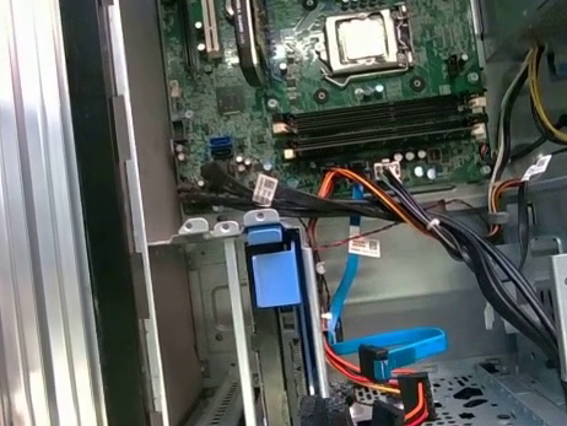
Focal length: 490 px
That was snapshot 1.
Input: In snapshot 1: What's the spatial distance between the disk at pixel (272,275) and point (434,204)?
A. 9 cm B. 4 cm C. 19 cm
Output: C. 19 cm
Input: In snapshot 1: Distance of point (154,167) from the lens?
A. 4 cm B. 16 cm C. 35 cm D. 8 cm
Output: C. 35 cm
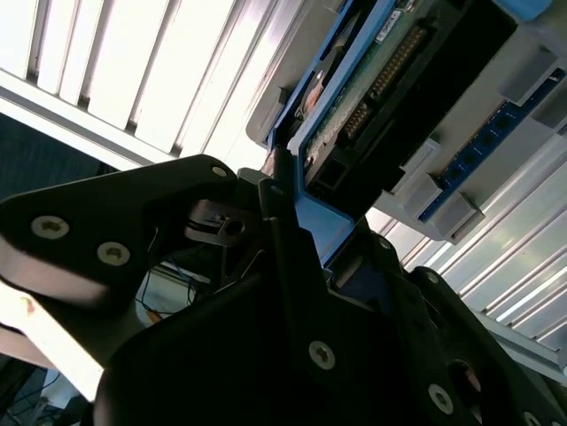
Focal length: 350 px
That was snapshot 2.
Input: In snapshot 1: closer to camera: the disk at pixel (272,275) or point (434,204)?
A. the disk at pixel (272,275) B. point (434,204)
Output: A. the disk at pixel (272,275)
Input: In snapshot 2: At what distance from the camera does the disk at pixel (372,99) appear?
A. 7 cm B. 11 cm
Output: B. 11 cm
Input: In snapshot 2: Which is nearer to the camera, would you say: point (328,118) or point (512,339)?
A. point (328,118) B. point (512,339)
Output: A. point (328,118)
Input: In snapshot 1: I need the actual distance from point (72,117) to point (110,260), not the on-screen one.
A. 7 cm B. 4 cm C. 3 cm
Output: A. 7 cm
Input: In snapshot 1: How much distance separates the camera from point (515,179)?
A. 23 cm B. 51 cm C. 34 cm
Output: C. 34 cm
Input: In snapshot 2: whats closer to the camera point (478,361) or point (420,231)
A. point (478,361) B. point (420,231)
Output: A. point (478,361)
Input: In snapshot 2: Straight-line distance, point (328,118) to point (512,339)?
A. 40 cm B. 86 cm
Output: A. 40 cm
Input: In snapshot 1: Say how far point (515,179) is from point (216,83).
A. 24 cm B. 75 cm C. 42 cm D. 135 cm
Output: A. 24 cm
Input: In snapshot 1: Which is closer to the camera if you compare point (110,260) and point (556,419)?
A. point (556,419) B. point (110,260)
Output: B. point (110,260)
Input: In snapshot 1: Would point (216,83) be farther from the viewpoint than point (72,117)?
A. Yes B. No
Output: A. Yes
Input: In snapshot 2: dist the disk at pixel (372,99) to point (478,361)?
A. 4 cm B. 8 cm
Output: B. 8 cm
